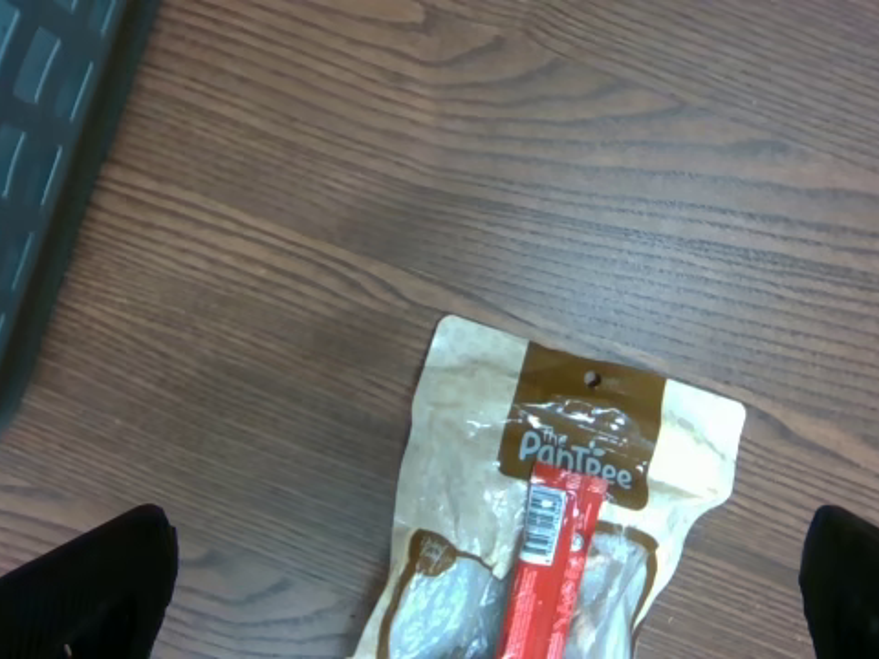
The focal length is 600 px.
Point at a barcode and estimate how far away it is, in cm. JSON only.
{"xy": [544, 500], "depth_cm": 25.8}
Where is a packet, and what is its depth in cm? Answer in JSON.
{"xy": [520, 405], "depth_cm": 27.0}
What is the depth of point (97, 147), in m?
0.269
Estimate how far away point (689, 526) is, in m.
0.286
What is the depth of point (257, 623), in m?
0.293
